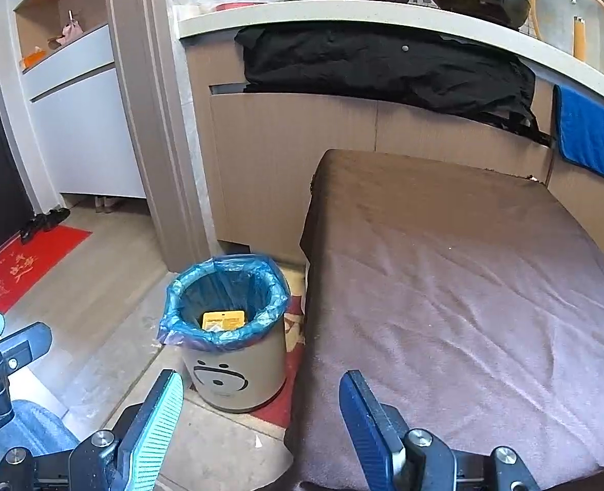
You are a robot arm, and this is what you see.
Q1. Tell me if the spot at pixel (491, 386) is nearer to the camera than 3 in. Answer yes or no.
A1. No.

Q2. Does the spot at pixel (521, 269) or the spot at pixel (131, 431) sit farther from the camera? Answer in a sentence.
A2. Of the two, the spot at pixel (521, 269) and the spot at pixel (131, 431), the farther is the spot at pixel (521, 269).

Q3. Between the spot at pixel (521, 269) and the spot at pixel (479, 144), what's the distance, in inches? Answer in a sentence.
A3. The straight-line distance between the spot at pixel (521, 269) and the spot at pixel (479, 144) is 16.3 in.

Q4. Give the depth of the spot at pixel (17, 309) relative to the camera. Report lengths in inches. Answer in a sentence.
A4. The estimated depth of the spot at pixel (17, 309) from the camera is 34.6 in.

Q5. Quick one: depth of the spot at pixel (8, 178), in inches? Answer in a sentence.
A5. The spot at pixel (8, 178) lies at roughly 48.9 in from the camera.

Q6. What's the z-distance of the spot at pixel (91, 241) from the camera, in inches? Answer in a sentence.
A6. Seen from the camera, the spot at pixel (91, 241) lies at a depth of 49.7 in.

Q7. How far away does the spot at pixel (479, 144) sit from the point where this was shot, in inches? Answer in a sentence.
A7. Seen from the camera, the spot at pixel (479, 144) lies at a depth of 24.2 in.

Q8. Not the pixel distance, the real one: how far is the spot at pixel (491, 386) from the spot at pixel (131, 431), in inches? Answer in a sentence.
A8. Going straight from the spot at pixel (491, 386) to the spot at pixel (131, 431) covers 9.8 in.

